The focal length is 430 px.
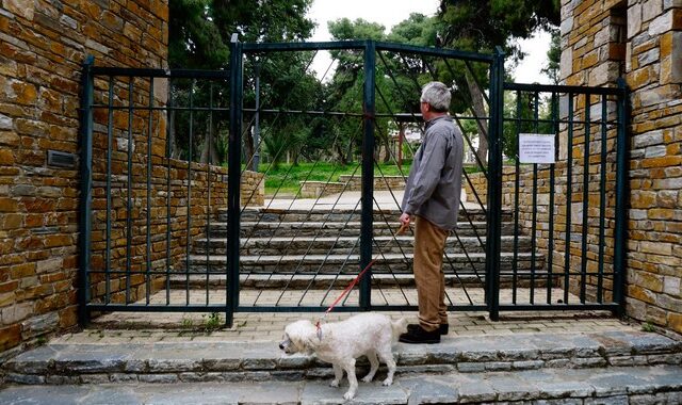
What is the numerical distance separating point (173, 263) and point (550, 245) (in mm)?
4256

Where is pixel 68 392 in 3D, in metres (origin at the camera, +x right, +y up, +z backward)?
(-1.78, -1.24, -2.82)

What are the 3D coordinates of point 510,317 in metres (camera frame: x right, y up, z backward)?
(1.60, -1.08, -4.05)

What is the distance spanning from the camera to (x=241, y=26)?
581 inches

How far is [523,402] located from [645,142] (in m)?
2.57

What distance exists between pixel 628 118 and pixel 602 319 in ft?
6.21

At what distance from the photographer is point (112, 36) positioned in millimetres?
4039

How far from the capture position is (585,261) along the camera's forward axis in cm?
405

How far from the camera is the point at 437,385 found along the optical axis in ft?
9.53

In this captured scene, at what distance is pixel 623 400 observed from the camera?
292cm

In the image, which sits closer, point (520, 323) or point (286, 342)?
point (286, 342)

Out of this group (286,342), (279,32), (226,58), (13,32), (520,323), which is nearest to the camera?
(286,342)

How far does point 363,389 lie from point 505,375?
42.2 inches

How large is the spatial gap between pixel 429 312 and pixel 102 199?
3044mm

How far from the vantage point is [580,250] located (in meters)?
4.64

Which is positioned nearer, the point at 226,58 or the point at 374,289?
the point at 374,289

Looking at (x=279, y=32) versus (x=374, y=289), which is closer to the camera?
(x=374, y=289)

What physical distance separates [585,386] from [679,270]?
4.45 ft

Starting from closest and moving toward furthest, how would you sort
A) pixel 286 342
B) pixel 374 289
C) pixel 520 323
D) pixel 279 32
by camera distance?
pixel 286 342, pixel 520 323, pixel 374 289, pixel 279 32

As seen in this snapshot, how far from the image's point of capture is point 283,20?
49.4 feet

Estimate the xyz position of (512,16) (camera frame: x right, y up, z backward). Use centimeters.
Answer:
(474, 516, -1194)

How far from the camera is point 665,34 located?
11.8ft

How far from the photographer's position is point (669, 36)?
11.7 ft
